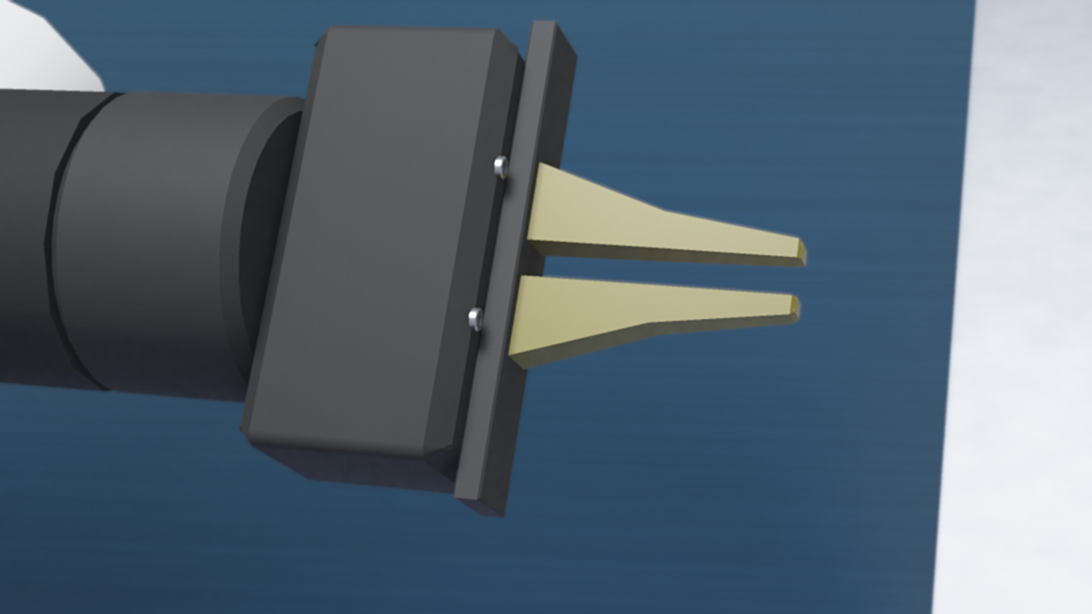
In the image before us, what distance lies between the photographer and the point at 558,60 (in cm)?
43.8

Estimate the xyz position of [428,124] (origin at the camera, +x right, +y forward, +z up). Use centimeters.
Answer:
(-2.5, 42.6, 3.9)

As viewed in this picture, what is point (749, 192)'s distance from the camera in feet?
2.36

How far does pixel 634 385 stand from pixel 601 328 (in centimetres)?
35.4

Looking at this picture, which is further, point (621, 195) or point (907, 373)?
point (907, 373)

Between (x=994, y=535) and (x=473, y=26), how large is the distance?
1363 mm

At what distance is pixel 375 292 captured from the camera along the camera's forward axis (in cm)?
41.7

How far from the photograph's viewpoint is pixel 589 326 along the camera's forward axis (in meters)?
0.41

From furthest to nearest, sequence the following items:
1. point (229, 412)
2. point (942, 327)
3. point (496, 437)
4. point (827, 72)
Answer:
point (229, 412) → point (942, 327) → point (827, 72) → point (496, 437)

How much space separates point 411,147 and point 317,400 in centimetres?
5.8

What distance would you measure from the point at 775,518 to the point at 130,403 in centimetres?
26.3

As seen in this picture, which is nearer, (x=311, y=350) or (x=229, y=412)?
(x=311, y=350)

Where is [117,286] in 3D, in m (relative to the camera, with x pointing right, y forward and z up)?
(-0.091, 0.423, 0.004)

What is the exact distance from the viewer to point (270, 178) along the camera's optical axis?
0.43 metres

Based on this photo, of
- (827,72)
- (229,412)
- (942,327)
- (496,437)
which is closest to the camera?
(496,437)

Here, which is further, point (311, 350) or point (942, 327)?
point (942, 327)

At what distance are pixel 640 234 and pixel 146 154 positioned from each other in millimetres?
107

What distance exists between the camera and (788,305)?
1.333ft

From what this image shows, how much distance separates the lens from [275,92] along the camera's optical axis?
2.368 ft

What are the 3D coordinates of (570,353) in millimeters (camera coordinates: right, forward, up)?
(5, 423, -10)

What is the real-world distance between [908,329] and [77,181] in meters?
0.39

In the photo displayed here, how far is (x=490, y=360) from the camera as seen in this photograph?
0.41m

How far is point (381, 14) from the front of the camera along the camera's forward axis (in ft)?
2.30
